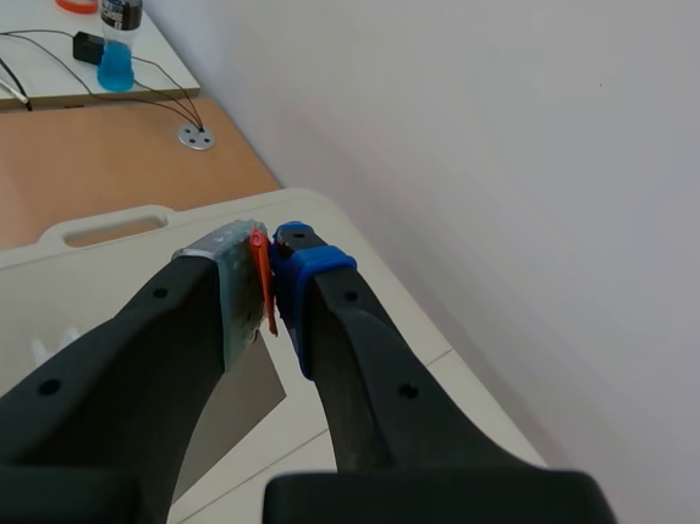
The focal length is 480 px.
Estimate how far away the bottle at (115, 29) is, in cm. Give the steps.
Physical size ≈ 6.0 cm
Endpoints: (103, 29), (136, 30)
Apparent size = √((136 − 103)² + (30 − 29)²) = 33 px
Distance = focal length × physical size ÷ apparent size = 480 × 6.0 ÷ 33 = 87.3 cm
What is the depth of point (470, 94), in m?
0.599
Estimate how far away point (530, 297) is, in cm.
60.3
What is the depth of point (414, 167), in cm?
69.3
